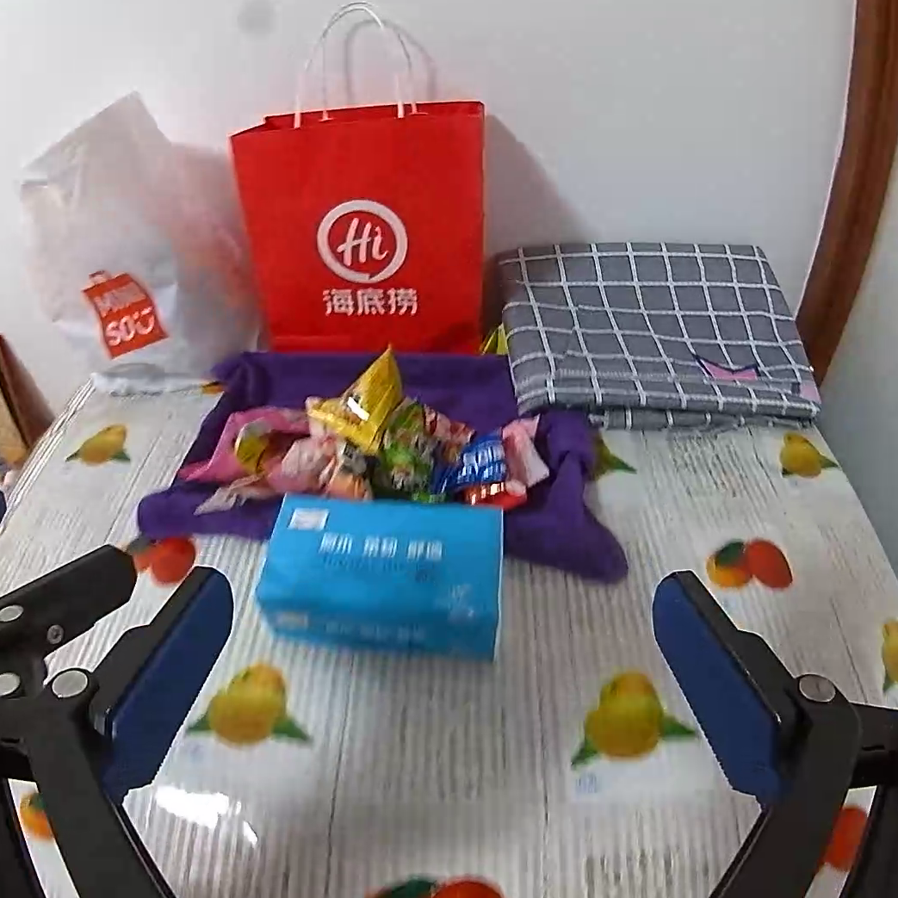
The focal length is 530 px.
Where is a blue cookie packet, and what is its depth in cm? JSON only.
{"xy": [392, 575], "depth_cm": 31.1}
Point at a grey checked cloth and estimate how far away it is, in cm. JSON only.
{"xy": [631, 334], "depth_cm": 51.3}
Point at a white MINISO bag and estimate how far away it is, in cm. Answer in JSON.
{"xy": [139, 272], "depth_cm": 44.3}
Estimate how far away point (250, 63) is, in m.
0.44
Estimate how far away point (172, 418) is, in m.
0.52
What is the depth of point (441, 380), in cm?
53.4
